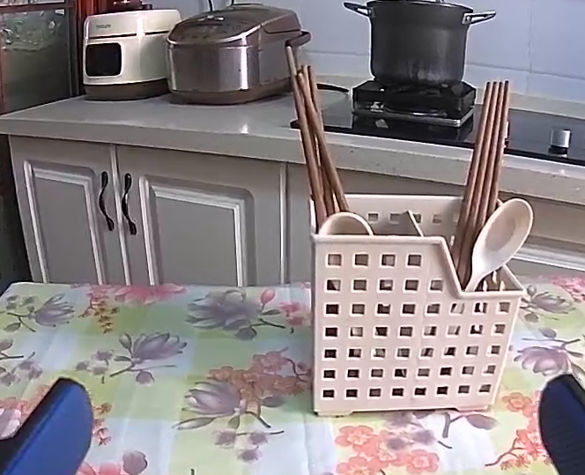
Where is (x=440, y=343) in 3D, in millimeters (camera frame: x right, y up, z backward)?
(102, -73, -361)

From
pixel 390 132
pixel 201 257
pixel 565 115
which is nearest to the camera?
pixel 390 132

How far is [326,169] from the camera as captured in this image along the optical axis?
0.398 m

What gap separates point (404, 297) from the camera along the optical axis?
34.7cm

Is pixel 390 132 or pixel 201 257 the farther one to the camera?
pixel 201 257

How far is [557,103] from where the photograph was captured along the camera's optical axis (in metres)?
1.149

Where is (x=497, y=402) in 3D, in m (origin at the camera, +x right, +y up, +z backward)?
(0.162, -0.132, -0.398)

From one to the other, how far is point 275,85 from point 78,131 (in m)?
0.451

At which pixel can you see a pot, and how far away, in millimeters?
[420,35], 915 millimeters

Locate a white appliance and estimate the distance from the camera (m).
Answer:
[125, 53], 1.206 m

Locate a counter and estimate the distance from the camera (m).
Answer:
(160,119), 1.019 m

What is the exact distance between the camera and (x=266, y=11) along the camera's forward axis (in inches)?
46.29

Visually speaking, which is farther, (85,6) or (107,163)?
(85,6)

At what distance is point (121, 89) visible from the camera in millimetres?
1244

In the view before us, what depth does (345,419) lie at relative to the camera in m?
0.388

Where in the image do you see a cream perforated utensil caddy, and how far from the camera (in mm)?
(394,330), 357 mm

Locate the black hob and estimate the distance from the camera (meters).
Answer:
(539,145), 0.798 meters

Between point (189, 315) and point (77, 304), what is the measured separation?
126 mm

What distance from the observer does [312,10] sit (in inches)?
52.97

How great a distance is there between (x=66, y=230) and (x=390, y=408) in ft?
3.341

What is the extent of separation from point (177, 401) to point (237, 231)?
590 mm

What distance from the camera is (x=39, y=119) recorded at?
111.0cm

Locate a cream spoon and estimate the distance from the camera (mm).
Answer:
[347,225], 338 mm
